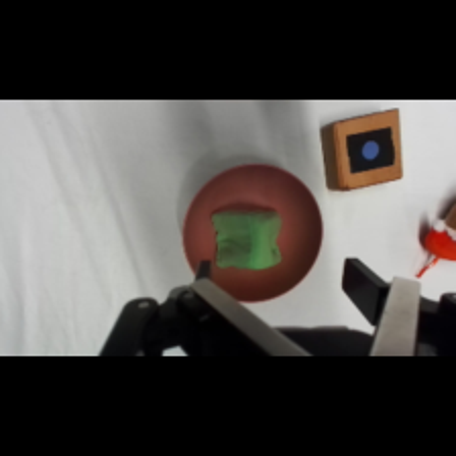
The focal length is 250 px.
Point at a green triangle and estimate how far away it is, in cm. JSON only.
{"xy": [247, 237], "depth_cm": 32.2}
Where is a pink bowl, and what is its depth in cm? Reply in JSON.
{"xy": [306, 218], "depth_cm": 32.6}
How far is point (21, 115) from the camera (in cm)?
30.8
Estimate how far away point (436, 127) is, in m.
0.354
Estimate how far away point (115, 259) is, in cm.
35.3
